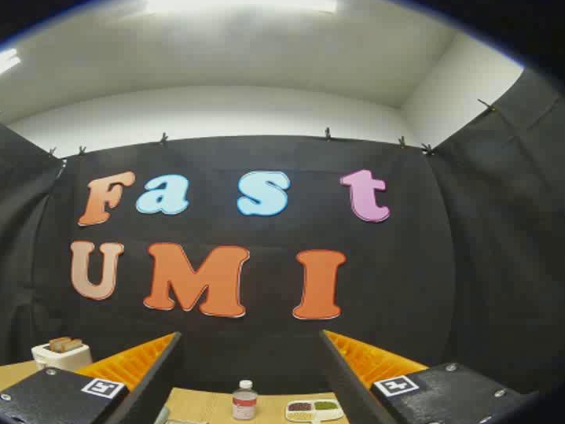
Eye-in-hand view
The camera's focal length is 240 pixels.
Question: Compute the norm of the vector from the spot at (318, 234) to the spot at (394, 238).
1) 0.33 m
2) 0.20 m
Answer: 1

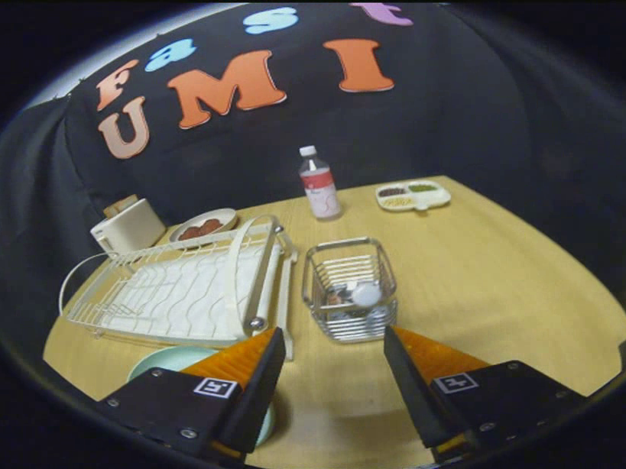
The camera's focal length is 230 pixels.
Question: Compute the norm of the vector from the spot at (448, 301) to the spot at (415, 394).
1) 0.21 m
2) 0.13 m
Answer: 1

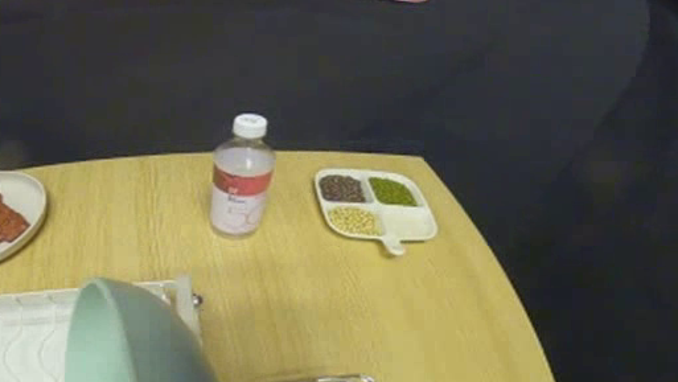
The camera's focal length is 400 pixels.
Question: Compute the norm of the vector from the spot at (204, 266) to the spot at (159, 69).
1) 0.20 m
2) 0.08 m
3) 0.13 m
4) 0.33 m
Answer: 4

